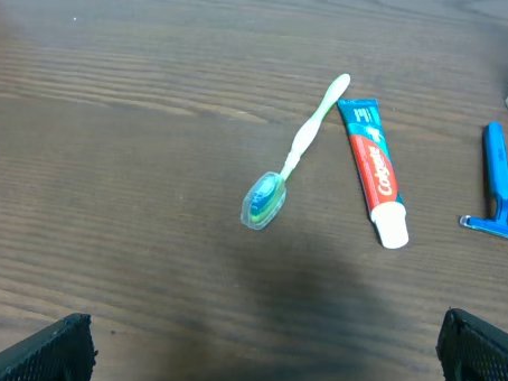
> Should the tube located at [359, 110] go down or up in the frame in order to reach the blue Gillette razor located at [496, 225]?
A. up B. down
B
> Given that the tube located at [359, 110] won't move, must the blue Gillette razor located at [496, 225] go left or right to reach it?
A. right B. left
B
> the move from the toothbrush located at [264, 200] to the tube located at [359, 110] in camera left/right, up/down, forward/back?
A. 80 mm left, 74 mm up, 66 mm forward B. 80 mm right, 74 mm down, 66 mm forward C. 80 mm left, 74 mm down, 66 mm forward D. 80 mm right, 74 mm up, 66 mm forward
D
> Hey, if I nudge the gripper 240 mm forward, are the fingertips going to end up past the blue Gillette razor located at [496, 225]?
A. No B. Yes
B
